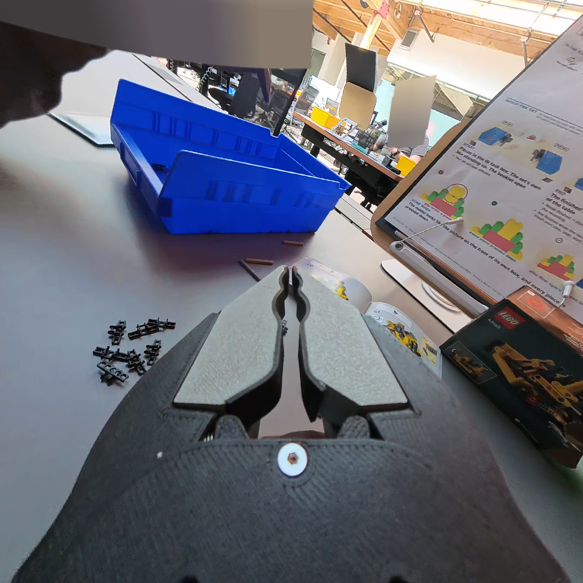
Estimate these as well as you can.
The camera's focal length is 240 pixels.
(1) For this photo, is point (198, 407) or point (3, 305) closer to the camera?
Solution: point (198, 407)
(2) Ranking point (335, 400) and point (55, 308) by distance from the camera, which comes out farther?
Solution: point (55, 308)
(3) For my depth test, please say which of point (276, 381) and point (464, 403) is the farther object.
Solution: point (464, 403)
